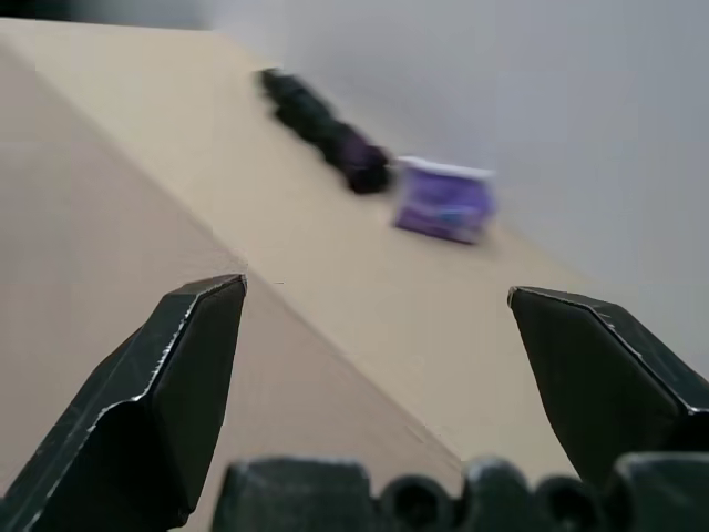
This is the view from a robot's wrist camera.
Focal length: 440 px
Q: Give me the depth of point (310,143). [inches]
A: 25.0 inches
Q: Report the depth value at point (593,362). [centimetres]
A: 7.2 centimetres
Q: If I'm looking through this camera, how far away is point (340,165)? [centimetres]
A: 59.4 centimetres
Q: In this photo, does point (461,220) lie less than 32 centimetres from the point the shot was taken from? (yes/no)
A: No
